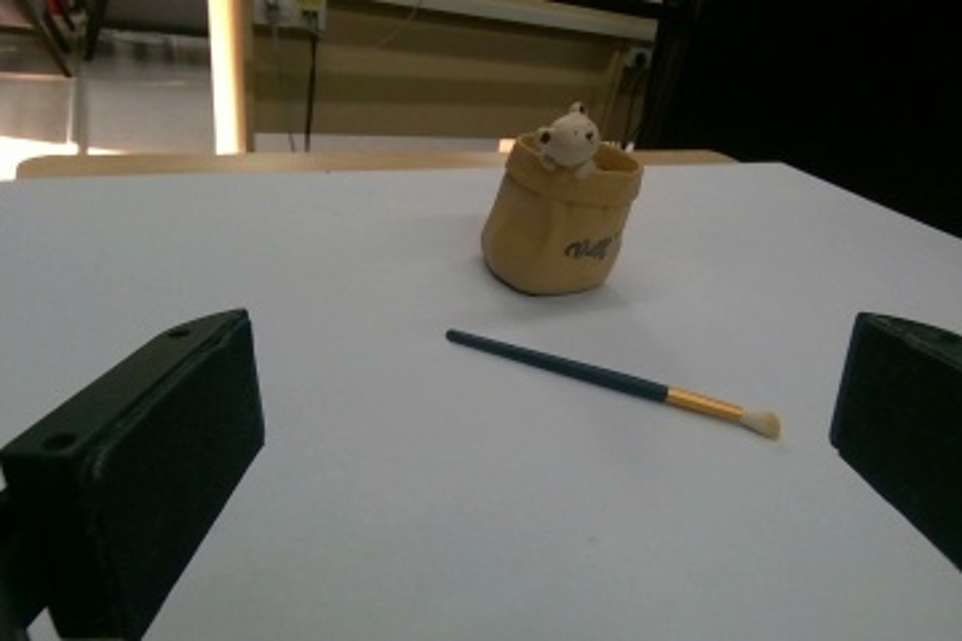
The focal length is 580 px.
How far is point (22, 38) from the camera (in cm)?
290.9
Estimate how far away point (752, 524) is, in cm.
22.2
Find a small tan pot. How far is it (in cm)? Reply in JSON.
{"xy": [559, 215], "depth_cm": 31.2}
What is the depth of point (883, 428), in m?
0.08
